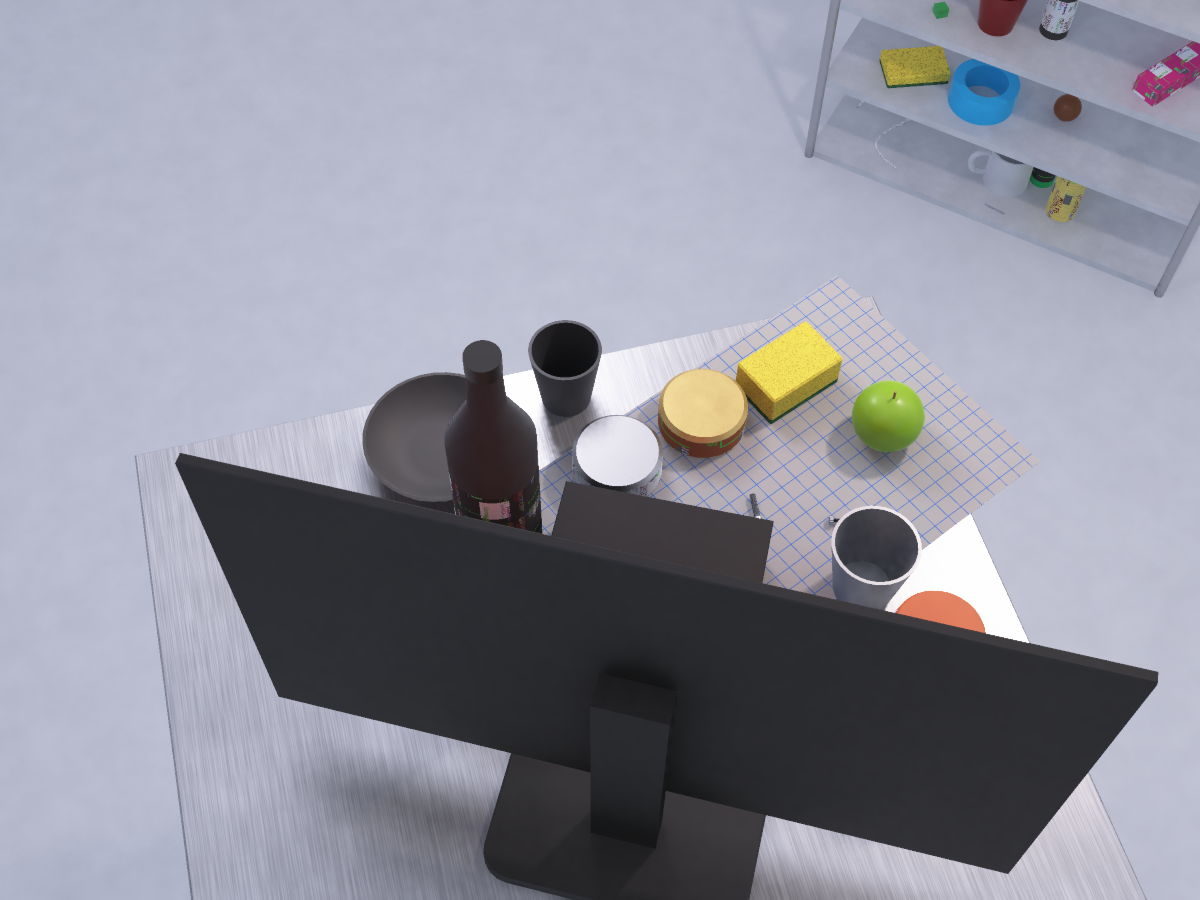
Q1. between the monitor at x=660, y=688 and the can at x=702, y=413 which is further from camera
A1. can

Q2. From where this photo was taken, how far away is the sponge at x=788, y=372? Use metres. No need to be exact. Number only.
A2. 1.5

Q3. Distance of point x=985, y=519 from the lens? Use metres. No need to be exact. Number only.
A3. 2.5

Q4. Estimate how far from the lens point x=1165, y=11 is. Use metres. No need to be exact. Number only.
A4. 2.3

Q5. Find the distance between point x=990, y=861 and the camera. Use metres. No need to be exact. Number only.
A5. 1.2

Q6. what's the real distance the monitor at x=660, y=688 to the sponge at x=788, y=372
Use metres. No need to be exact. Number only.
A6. 0.5

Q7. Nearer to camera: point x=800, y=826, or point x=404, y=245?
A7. point x=800, y=826

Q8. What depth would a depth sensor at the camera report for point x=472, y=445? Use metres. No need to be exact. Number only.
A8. 1.2

